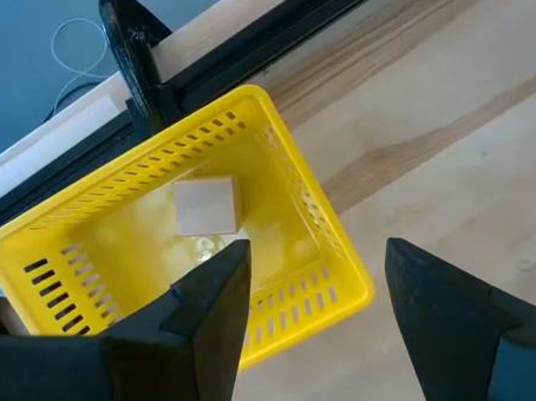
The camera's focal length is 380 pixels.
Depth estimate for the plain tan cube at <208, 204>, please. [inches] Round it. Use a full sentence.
In this image, the depth of the plain tan cube at <208, 204> is roughly 8 inches.
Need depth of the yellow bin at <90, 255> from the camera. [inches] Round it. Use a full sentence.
From the viewpoint of this photo, the yellow bin at <90, 255> is 9 inches away.
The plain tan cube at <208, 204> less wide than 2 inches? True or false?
True.
